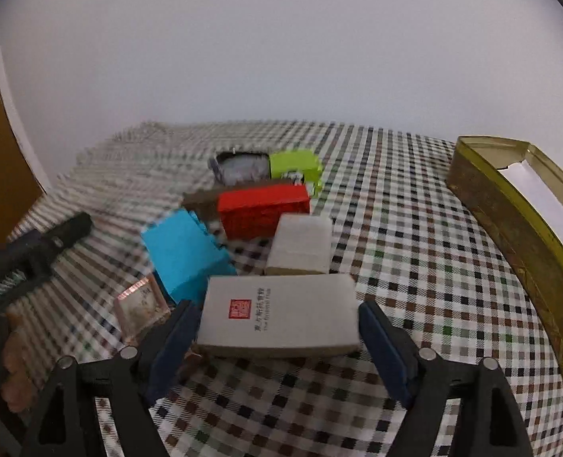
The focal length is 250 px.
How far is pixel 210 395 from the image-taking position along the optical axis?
102mm

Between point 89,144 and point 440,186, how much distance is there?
0.84 meters

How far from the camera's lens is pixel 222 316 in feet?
0.36

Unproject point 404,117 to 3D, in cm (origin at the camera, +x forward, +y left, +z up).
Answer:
(29.3, -17.6, 16.0)

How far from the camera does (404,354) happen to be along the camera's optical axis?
0.07 metres

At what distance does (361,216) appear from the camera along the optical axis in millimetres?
186

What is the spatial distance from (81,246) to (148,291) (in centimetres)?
14.9

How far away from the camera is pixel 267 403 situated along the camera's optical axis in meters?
0.10

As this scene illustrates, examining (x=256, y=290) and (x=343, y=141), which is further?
(x=343, y=141)

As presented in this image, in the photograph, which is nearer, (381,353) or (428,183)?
(381,353)

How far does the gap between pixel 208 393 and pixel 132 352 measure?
0.196 feet

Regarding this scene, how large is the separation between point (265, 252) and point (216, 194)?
0.06 meters

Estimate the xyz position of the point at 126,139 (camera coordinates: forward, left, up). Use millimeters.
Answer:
(400, 311, 184)

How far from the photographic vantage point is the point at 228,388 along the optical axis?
105 mm

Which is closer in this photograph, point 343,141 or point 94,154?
point 343,141

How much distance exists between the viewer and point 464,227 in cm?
16.6

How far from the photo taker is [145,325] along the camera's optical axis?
116mm

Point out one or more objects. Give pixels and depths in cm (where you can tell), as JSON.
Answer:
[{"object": "red block", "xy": [263, 209], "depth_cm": 16.3}, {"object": "green block", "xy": [294, 165], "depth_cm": 19.0}, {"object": "small white box", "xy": [299, 245], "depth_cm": 14.4}, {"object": "blue block", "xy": [184, 255], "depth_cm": 13.4}, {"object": "tin", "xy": [513, 233]}, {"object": "checked desk", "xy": [412, 241], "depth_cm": 16.3}]
